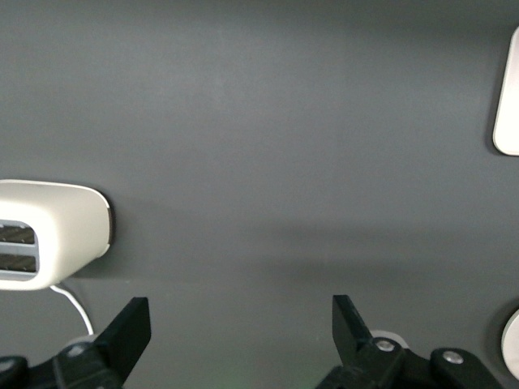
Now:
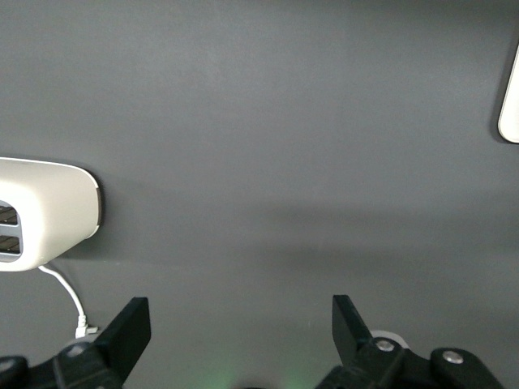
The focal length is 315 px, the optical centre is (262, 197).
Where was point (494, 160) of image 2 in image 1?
[491, 171]
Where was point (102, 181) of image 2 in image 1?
[113, 201]
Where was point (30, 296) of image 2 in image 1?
[41, 316]
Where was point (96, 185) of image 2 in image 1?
[108, 205]
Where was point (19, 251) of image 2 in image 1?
[35, 270]
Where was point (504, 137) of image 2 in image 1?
[499, 149]
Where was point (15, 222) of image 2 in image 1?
[32, 242]
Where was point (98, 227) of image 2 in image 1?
[109, 246]
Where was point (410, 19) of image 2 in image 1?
[403, 41]
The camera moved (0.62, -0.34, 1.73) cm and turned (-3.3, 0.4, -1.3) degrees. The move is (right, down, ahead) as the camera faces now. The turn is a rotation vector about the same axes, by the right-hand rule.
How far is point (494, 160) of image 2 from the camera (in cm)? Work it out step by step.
Same point in image 1: (491, 171)
Lens distortion: small
Corrected for the turn = (491, 171) rotated by (3.3, -0.4, 1.3) degrees = (490, 158)
Parallax in x = 490 - 494 = -4 px, too small to triangulate
Depth by eye ≈ 54.7 cm
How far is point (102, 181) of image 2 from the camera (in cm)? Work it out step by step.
Same point in image 1: (113, 201)
Lens distortion: small
Corrected for the turn = (113, 201) rotated by (3.3, -0.4, 1.3) degrees = (110, 179)
Parallax in x = 110 - 102 = 8 px, too small to triangulate
Depth by eye ≈ 56.3 cm
